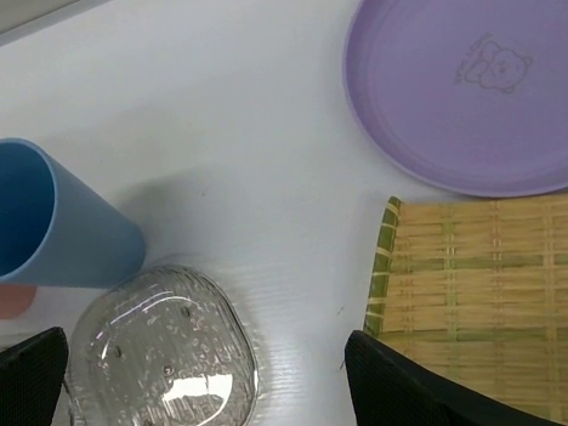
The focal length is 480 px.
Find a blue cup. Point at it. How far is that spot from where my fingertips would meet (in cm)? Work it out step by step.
Where the fingertips would meet: at (204, 340), depth ≈ 14.9 cm
Blue cup: at (22, 222), depth ≈ 33.9 cm
Ahead = object depth − fingertip depth = 33.9 − 14.9 = 19.0 cm
Right of the fingertips ≈ -13.8 cm
Down from the fingertips ≈ -5.9 cm
Distance = √(ahead² + right² + down²) = √(19.0² + (-13.8)² + (-5.9)²) = 24.2 cm
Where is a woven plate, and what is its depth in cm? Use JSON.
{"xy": [486, 289], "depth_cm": 28.5}
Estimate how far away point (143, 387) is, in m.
0.364
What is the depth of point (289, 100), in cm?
36.2
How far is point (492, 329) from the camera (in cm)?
28.4
